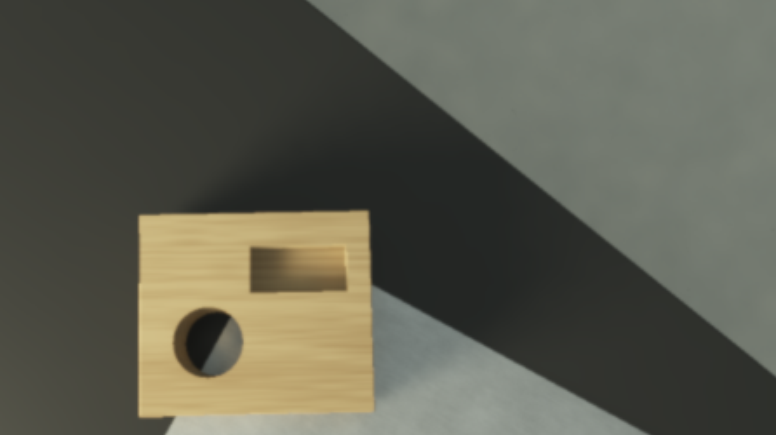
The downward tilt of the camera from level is 80 degrees.
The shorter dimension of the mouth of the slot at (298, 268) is 1.1 inches.
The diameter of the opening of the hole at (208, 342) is 1.7 inches.
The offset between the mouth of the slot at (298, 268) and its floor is 0.5 inches.
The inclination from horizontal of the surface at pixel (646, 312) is 0 degrees.
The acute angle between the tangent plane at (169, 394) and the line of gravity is 90 degrees.
